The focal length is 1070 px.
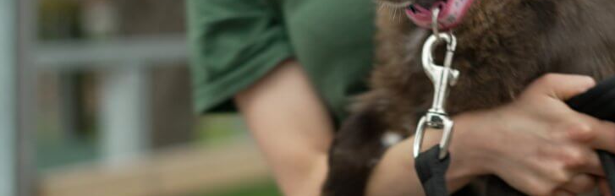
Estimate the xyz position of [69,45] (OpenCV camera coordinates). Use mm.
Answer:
(-1062, -236, 4798)

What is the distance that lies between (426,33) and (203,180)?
372 cm

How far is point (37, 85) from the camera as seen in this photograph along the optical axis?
5431mm

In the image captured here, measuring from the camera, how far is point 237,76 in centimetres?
199

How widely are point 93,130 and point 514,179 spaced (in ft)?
19.2

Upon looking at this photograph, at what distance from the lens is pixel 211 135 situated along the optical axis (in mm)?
12733

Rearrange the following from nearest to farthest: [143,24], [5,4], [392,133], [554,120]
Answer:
1. [554,120]
2. [392,133]
3. [5,4]
4. [143,24]

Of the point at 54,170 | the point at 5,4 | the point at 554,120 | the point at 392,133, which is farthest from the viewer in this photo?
the point at 54,170

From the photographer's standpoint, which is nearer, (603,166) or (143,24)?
(603,166)

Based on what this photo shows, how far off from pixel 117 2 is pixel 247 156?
6.14 ft

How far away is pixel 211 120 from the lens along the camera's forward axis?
12.8 metres

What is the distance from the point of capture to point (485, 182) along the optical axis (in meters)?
1.75

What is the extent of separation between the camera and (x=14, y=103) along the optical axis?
3762mm

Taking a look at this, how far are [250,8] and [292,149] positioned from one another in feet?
0.91

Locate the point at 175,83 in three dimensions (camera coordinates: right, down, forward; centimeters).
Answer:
(-86, -10, 697)

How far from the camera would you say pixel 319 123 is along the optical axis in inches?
79.5

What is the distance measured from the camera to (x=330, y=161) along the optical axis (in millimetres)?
1904

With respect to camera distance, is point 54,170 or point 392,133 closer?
point 392,133

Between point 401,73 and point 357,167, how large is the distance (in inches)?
7.6

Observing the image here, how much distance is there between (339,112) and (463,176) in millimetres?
381

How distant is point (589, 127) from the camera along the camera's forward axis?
1.56 meters

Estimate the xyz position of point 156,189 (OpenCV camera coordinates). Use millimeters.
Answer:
(-701, 425, 4967)

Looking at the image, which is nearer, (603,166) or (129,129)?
(603,166)
